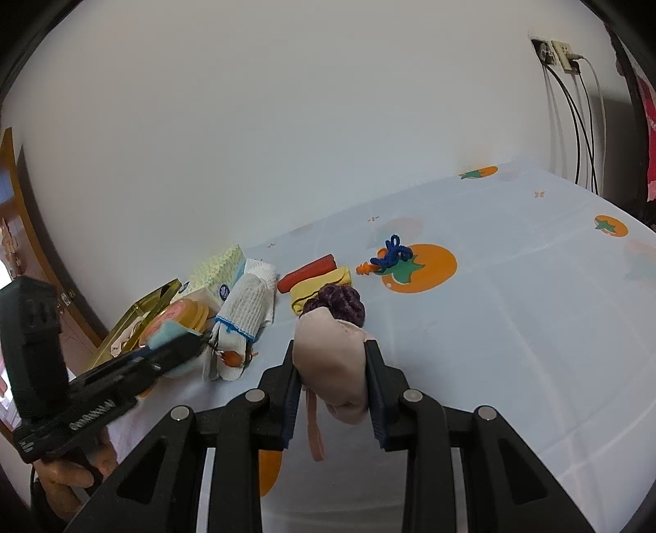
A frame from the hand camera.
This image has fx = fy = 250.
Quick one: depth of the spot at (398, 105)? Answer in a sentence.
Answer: The image puts the spot at (398, 105) at a depth of 36.6 cm.
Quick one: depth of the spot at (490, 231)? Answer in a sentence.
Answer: The image puts the spot at (490, 231) at a depth of 23.6 cm.
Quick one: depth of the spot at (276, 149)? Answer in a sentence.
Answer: The image puts the spot at (276, 149) at a depth of 42.7 cm.
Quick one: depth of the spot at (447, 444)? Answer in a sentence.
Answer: The image puts the spot at (447, 444) at a depth of 5.3 cm.
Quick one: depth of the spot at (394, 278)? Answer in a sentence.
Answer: The image puts the spot at (394, 278) at a depth of 24.4 cm.
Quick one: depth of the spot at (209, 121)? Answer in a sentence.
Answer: The image puts the spot at (209, 121) at a depth of 38.7 cm.
